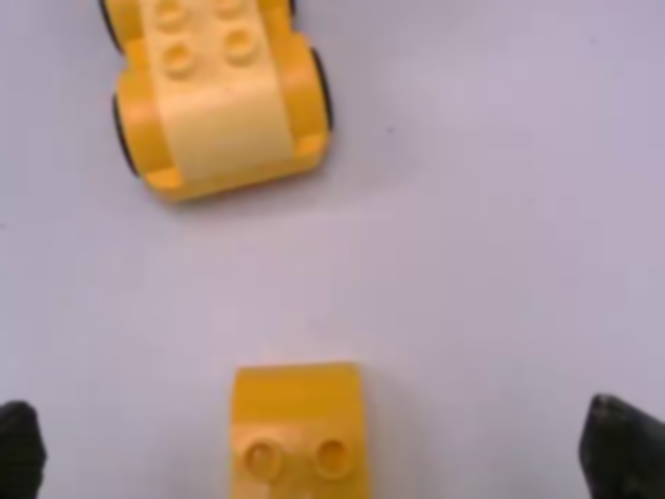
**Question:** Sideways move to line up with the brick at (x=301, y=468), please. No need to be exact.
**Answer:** 2 millimeters left

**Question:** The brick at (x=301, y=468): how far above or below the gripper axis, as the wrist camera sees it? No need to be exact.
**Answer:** 27 millimeters down

